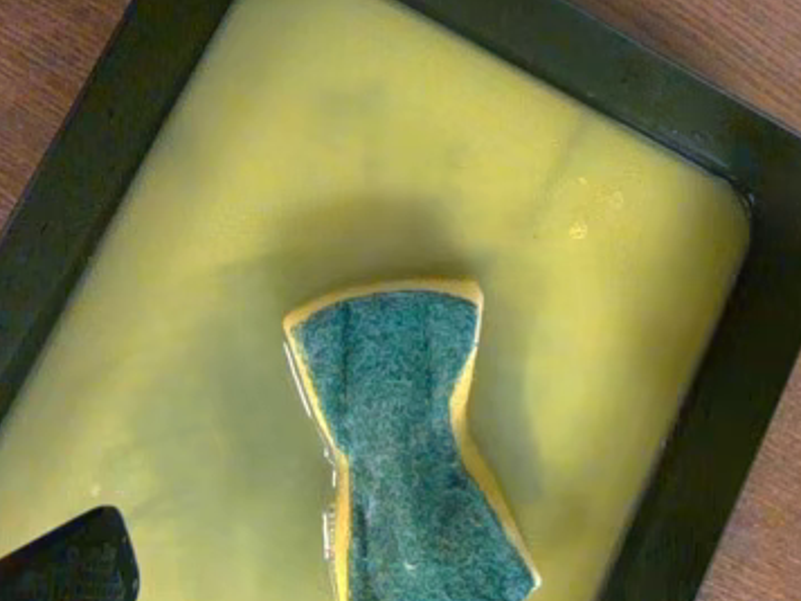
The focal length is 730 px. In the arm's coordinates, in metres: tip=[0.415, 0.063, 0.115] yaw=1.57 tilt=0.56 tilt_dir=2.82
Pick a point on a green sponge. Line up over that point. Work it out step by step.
Green sponge: pixel (435, 568)
Where the gripper would land: (426, 444)
Gap right in the image ≈ 0.002 m
Gap up in the image ≈ -0.031 m
Image right, in the arm's axes = (cos(yaw), sin(yaw)) = (cos(1.57), sin(1.57)) = (0.001, 1.000)
Image up, in the arm's axes = (-sin(yaw), cos(yaw)) = (-1.000, 0.001)
Move = gap right × image right + gap up × image up = 0.002 × (0.001, 1.000) + (-0.031) × (-1.000, 0.001) = (0.031, 0.002) m
Goal = tip + move = (0.415, 0.063) + (0.031, 0.002) = (0.446, 0.065) m
Length of the move = √(0.031² + 0.002²) = 0.031 m
Lined up before the move (within 0.02 m)? 0.031 ≥ 0.02, so no
